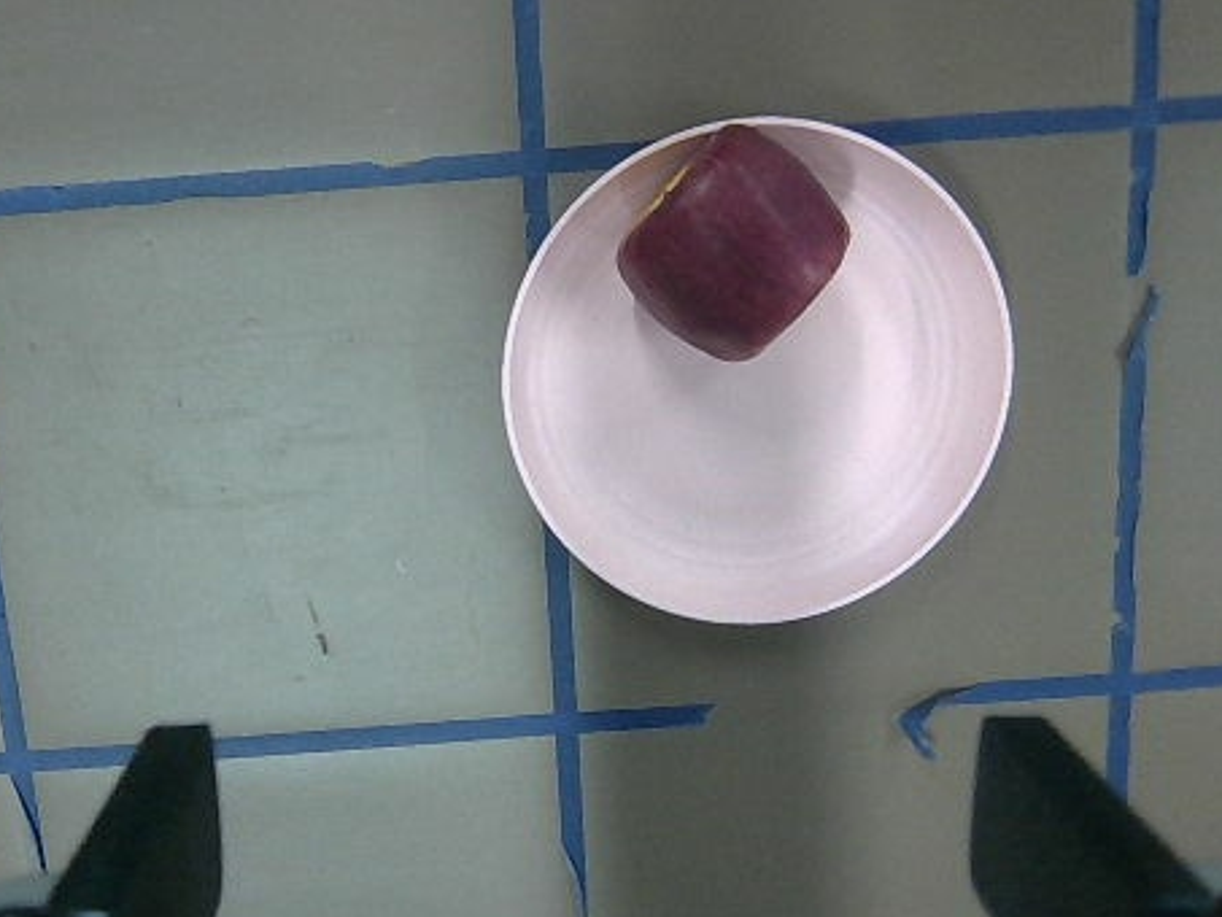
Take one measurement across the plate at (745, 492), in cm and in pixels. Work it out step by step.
True span ≈ 19.4 cm
Opposite edges: (503, 369), (1010, 369)
Span in the image = 1010 - 503 = 507 px
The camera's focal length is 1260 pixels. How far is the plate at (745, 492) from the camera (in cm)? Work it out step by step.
Depth = focal length × true span / span in the image = 1260 × 19.4 / 507 = 48.2 cm
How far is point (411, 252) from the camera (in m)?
0.499
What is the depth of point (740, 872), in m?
0.555
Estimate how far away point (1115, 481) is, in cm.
51.9
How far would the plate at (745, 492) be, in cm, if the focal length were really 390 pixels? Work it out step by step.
Depth = focal length × true span / span in the image = 390 × 19.4 / 507 = 14.9 cm
